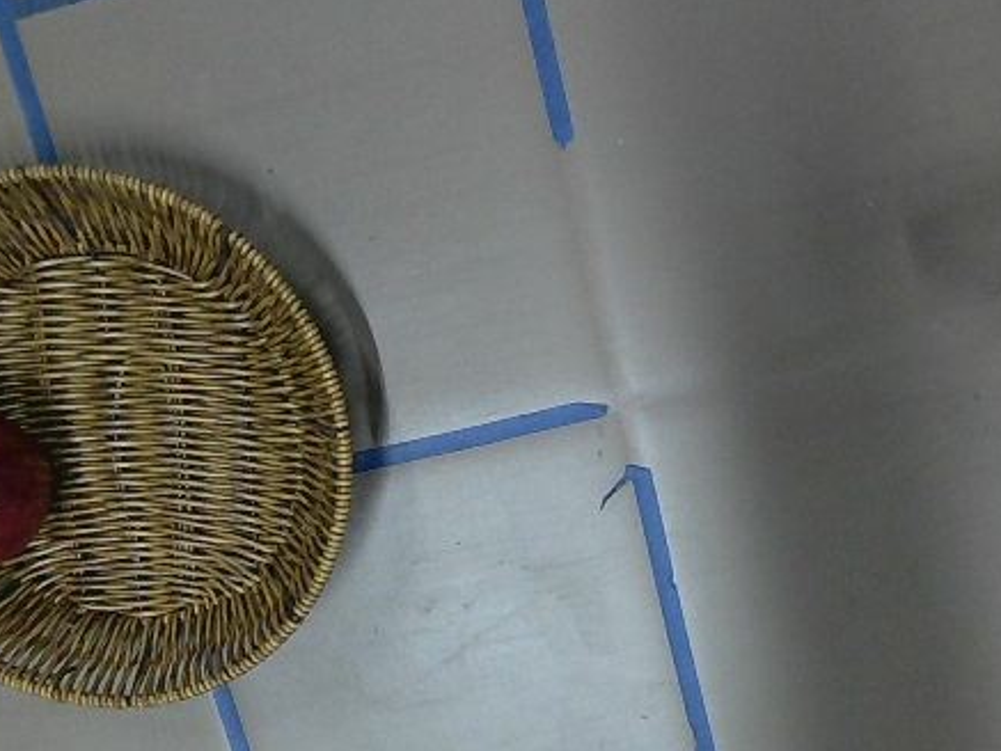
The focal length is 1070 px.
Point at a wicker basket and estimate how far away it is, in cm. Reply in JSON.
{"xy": [81, 303], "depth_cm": 49.7}
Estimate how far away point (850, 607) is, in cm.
51.9
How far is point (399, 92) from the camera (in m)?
0.472
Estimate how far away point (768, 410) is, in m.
0.499
